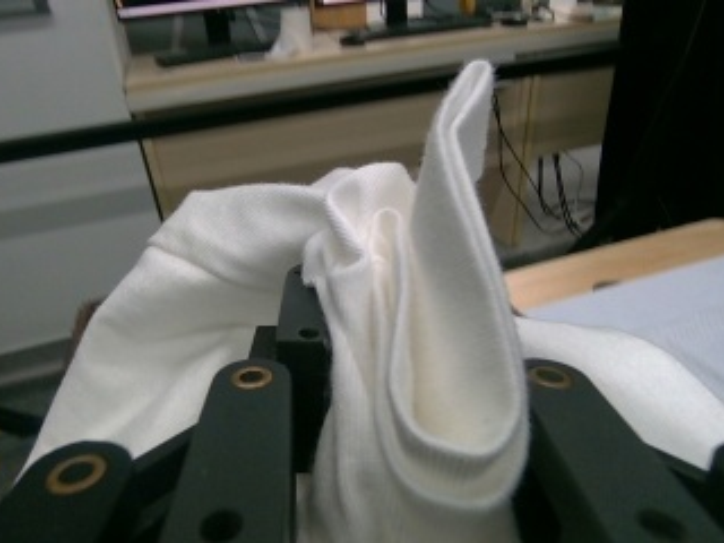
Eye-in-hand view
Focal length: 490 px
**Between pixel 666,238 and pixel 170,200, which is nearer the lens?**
Pixel 666,238.

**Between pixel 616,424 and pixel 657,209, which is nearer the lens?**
Pixel 616,424.

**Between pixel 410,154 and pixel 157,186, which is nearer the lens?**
Pixel 157,186.

